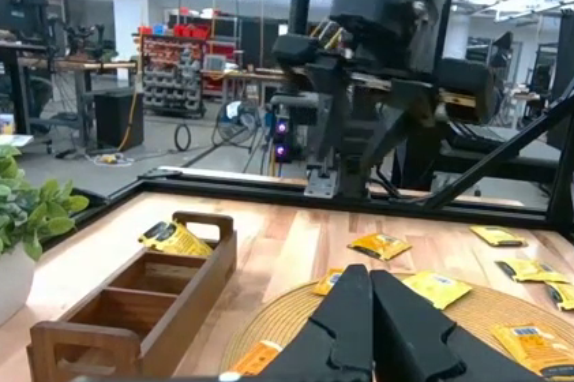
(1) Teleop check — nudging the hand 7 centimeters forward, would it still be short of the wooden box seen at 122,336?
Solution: yes
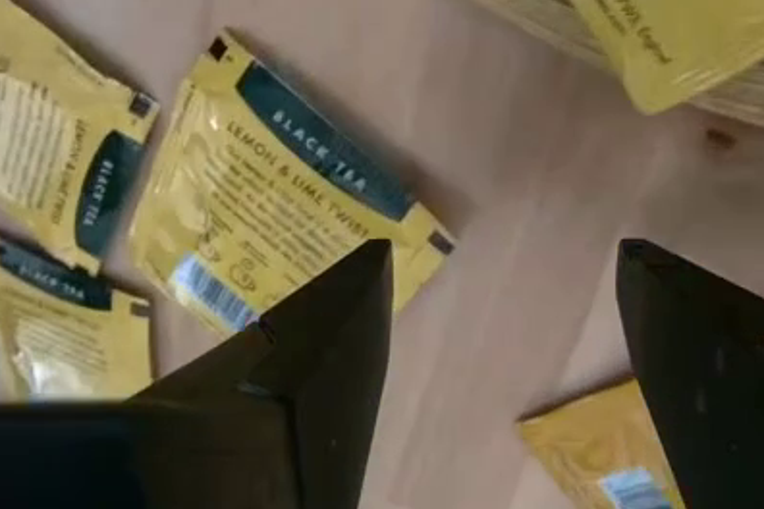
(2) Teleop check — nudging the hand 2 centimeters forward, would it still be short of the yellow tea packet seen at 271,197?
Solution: yes
